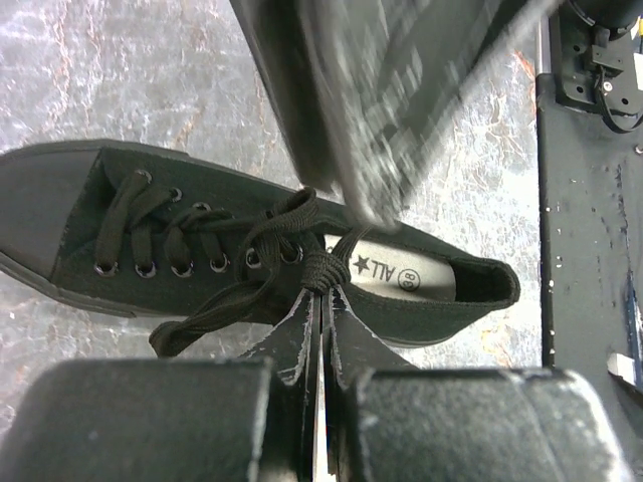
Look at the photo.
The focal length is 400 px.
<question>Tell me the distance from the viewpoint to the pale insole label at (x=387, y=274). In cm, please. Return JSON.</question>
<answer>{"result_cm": 22.0}</answer>
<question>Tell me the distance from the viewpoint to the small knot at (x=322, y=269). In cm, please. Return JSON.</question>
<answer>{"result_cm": 15.1}</answer>
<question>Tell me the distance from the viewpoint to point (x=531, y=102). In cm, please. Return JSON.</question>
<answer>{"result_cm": 30.1}</answer>
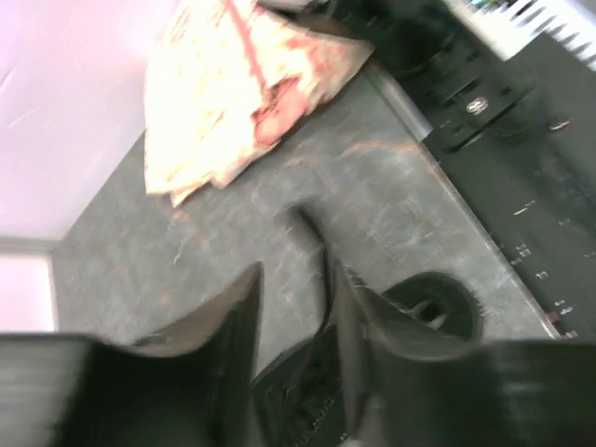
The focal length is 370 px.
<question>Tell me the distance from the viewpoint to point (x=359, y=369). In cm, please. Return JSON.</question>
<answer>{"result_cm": 9.4}</answer>
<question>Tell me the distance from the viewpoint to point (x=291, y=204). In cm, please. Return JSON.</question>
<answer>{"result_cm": 37.2}</answer>
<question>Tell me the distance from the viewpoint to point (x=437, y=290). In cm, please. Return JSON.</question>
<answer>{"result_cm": 24.6}</answer>
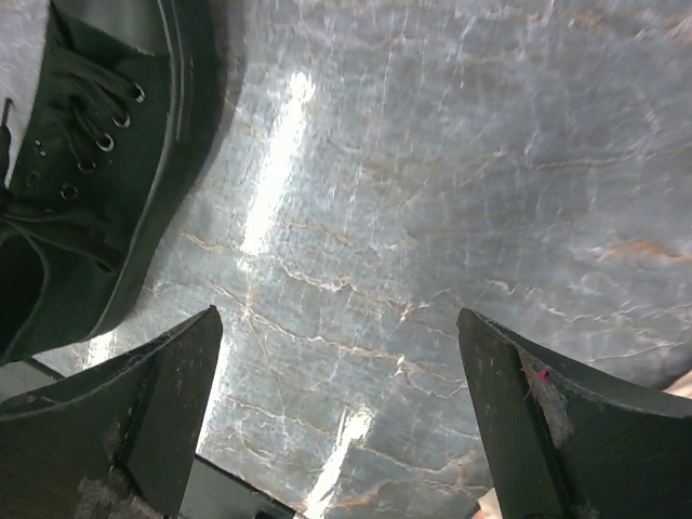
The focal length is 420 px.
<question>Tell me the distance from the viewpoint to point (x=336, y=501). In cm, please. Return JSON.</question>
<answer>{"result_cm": 30.3}</answer>
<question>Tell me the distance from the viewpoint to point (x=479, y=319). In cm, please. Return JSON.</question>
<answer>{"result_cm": 12.8}</answer>
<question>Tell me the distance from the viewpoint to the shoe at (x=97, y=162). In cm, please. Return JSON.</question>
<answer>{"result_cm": 22.2}</answer>
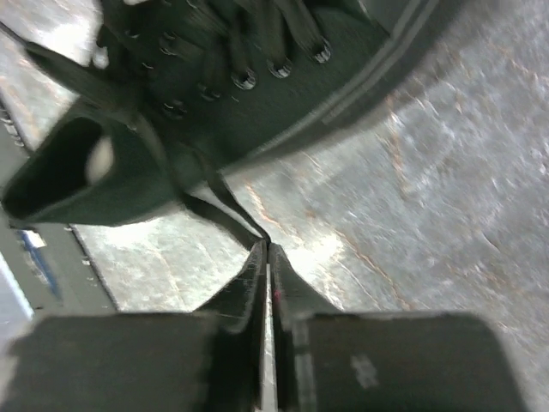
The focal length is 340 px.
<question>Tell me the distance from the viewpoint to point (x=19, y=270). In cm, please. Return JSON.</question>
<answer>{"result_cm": 32.3}</answer>
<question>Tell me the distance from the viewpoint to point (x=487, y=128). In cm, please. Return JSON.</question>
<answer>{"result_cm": 13.8}</answer>
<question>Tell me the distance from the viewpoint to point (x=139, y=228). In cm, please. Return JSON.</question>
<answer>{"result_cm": 24.3}</answer>
